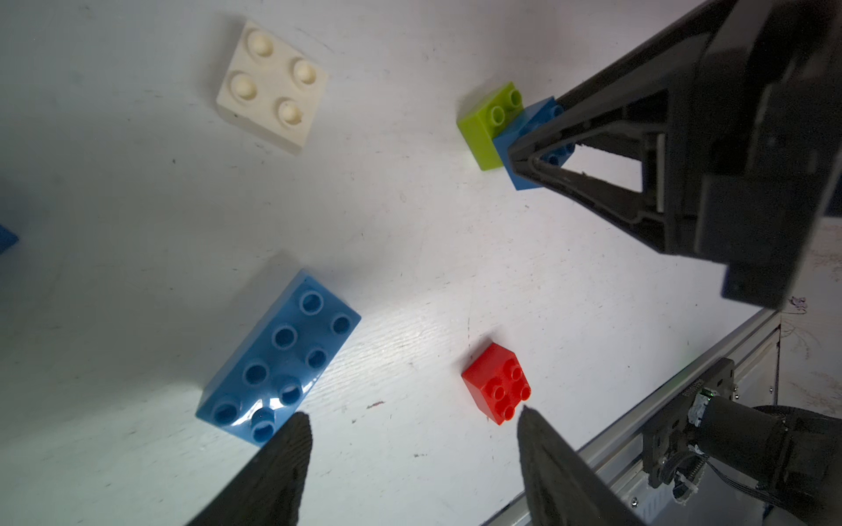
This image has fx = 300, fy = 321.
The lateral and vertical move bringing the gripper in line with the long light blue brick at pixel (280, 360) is 5.5 centimetres left and 0.1 centimetres up.
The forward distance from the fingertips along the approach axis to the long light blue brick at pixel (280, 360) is 2.7 centimetres.
